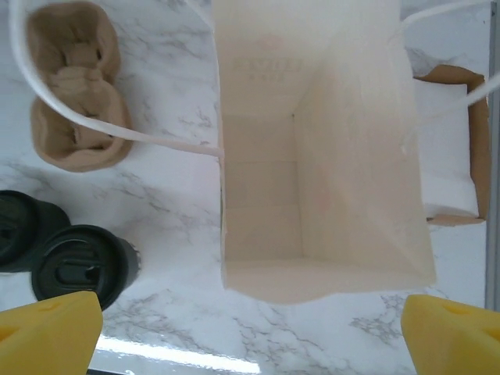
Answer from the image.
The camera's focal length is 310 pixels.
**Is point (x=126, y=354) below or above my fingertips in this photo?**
below

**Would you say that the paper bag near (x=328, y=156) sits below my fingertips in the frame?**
no

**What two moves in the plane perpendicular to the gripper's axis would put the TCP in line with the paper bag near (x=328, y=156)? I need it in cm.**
right by 7.7, down by 2.8

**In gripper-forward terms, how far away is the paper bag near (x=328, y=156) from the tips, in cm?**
23.2

